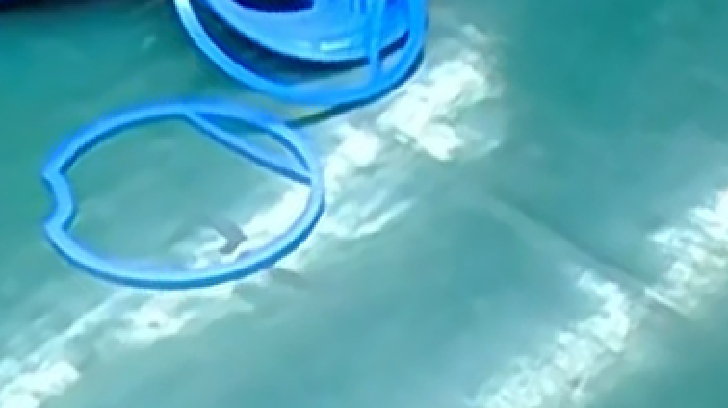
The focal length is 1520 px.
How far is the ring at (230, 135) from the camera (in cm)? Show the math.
Opposite edges: (46, 192), (325, 193)
True span ≈ 9.4 cm
Span in the image = √((325 - 46)² + (193 - 192)²) = 279 px
Depth = focal length · true span / span in the image = 1520 · 9.4 / 279 = 51.2 cm
